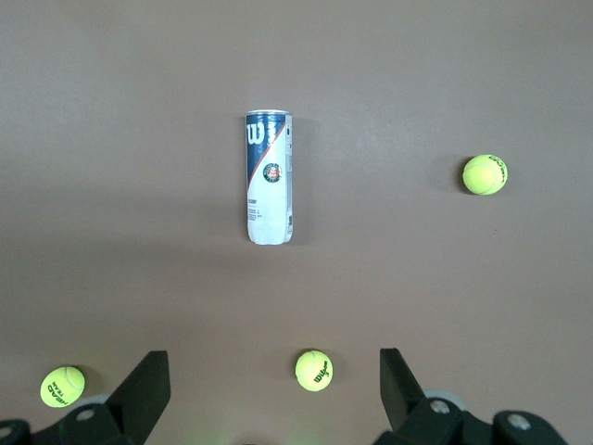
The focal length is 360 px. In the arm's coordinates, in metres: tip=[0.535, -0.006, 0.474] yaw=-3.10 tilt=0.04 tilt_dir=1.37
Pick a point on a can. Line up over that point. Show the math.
Can: pixel (269, 127)
Going straight down, the gripper lands at: (291, 219)
Gap right in the picture ≈ -0.031 m
Gap up in the picture ≈ 0.144 m
Picture right, in the arm's axes = (cos(yaw), sin(yaw)) = (cos(-3.10), sin(-3.10)) = (-0.999, -0.042)
Picture up, in the arm's axes = (-sin(yaw), cos(yaw)) = (0.042, -0.999)
Move = gap right × picture right + gap up × picture up = -0.031 × (-0.999, -0.042) + 0.144 × (0.042, -0.999) = (0.037, -0.143) m
Target = tip + move = (0.535, -0.006) + (0.037, -0.143) = (0.572, -0.149) m
Length of the move = √(0.037² + (-0.143)²) = 0.148 m
Lined up before moving (within 0.02 m)? 0.148 ≥ 0.02, so no
